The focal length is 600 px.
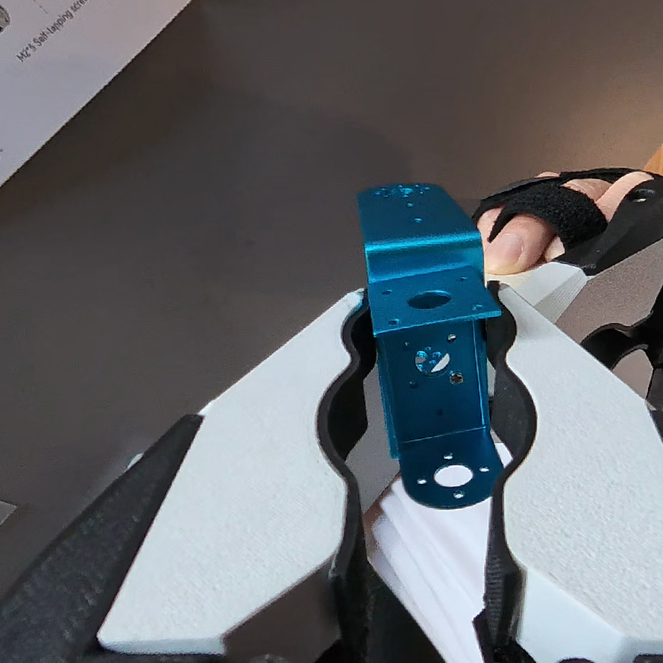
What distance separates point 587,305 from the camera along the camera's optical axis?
167 mm

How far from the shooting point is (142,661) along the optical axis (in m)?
0.066

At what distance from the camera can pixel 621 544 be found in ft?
0.221

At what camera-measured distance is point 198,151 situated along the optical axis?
288 millimetres

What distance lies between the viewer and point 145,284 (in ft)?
1.000

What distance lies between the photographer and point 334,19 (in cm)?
28.1

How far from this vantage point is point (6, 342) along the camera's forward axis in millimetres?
298

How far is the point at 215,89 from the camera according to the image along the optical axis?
0.918 ft

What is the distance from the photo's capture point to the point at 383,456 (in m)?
0.387

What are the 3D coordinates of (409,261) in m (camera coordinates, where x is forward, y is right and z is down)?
(0.125, 0.017, -0.014)

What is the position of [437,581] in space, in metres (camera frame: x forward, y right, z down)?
(0.378, 0.071, 0.162)

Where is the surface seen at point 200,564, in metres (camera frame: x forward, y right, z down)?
(0.075, -0.015, 0.028)
